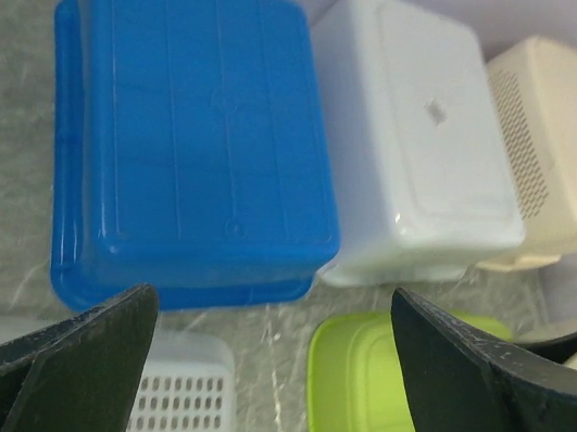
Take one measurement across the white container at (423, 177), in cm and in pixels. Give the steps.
True span ≈ 40.8 cm
Opposite edges: (413, 6), (422, 279)
Span in the image = sqrt((422 - 413)^2 + (279 - 6)^2) = 273 px
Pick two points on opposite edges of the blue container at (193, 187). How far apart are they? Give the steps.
True span ≈ 29.1 cm
Opposite edges: (55, 145), (325, 145)
Span in the image = 325 - 55 = 270 px
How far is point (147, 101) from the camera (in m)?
0.398
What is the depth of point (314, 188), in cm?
46.7
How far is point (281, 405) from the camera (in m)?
0.519
